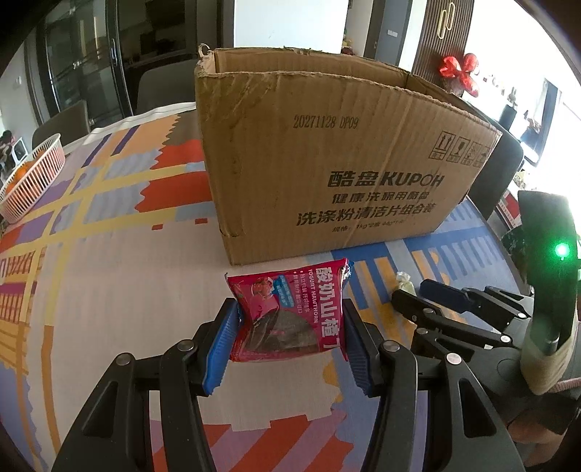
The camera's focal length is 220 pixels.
- Quick one: depth of the cardboard box at (327, 159)?
- 112mm
- Quick one: depth of the spot at pixel (347, 297)?
- 180mm
- Quick one: depth of the spot at pixel (284, 329)?
- 110mm
- Quick one: depth of the spot at pixel (248, 248)?
- 167mm
- Quick one: depth of the spot at pixel (317, 143)?
- 102mm
- Quick one: depth of the spot at pixel (264, 402)?
- 129mm
- For this image, determine the depth of the spot at pixel (461, 296).
- 139mm
